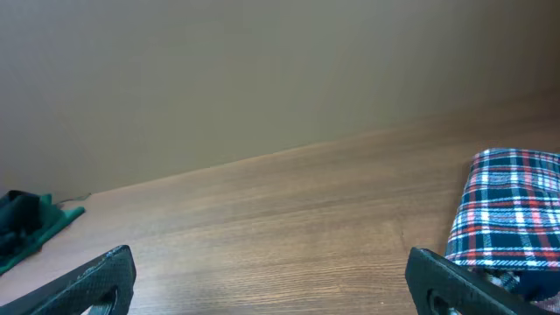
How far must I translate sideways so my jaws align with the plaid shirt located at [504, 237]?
right by 20.1 centimeters
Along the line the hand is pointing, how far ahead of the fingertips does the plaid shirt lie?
12.7 centimeters
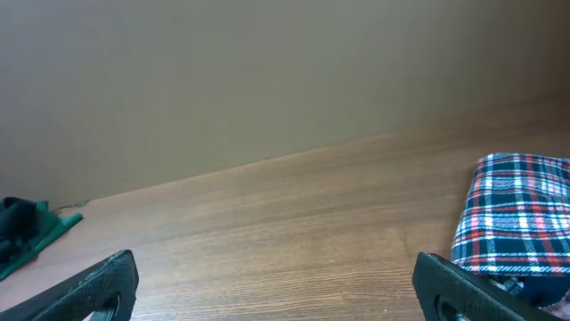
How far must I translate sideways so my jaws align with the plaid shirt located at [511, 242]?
right by 20.1 centimeters
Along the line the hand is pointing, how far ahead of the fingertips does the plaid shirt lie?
12.9 centimeters
